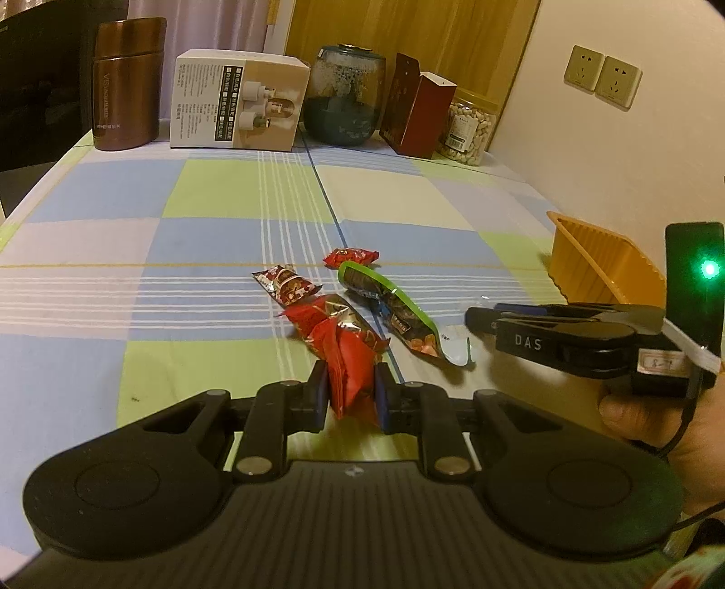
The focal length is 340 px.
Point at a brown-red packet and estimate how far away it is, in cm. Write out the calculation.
Location: (285, 285)
Edge pixels: (276, 302), (292, 270)
Span in the image = sqrt((292 - 276)^2 + (302 - 270)^2) = 36 px
True span: about 2.6 cm
Depth = focal length * true span / span in the image = 340 * 2.6 / 36 = 24.6 cm
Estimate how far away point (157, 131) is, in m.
0.411
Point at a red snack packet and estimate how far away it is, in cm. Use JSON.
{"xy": [348, 357], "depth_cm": 14.2}
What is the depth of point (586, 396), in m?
0.225
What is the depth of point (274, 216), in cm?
32.1
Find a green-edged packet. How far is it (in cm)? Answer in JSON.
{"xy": [393, 312], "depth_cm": 22.9}
